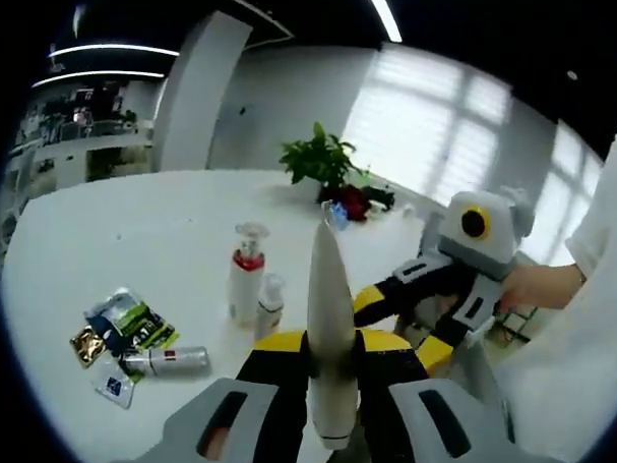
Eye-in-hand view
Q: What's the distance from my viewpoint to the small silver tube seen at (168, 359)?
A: 7.4 inches
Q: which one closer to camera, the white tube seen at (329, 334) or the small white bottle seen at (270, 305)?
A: The white tube
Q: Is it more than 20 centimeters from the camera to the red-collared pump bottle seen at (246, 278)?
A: Yes
